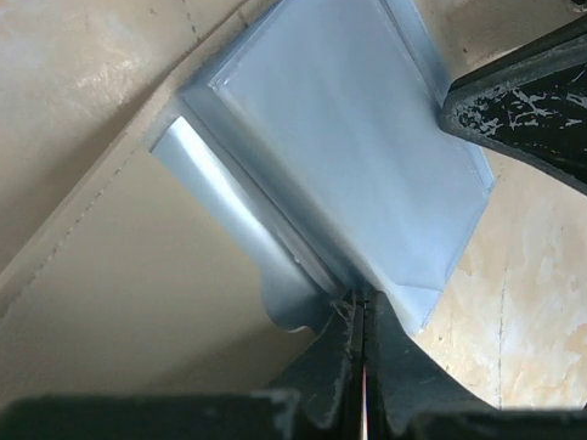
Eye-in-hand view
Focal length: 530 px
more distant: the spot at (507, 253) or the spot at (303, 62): the spot at (507, 253)
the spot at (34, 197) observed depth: 4.1 in
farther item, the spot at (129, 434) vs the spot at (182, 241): the spot at (182, 241)
